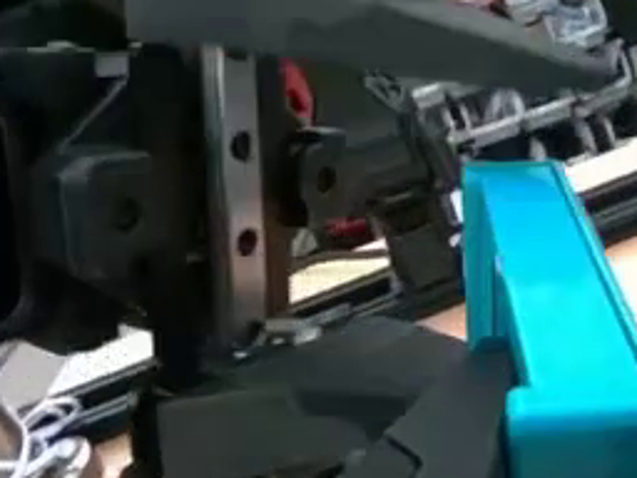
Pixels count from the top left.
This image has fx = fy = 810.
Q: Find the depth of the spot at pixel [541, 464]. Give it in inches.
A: 2.9 in
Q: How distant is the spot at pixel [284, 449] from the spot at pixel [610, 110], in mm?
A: 2197 mm
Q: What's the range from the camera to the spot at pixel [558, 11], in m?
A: 2.036 m
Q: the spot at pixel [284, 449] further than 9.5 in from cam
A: No
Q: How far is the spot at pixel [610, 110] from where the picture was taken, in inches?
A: 84.8 in
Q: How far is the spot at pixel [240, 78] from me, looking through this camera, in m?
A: 0.163 m
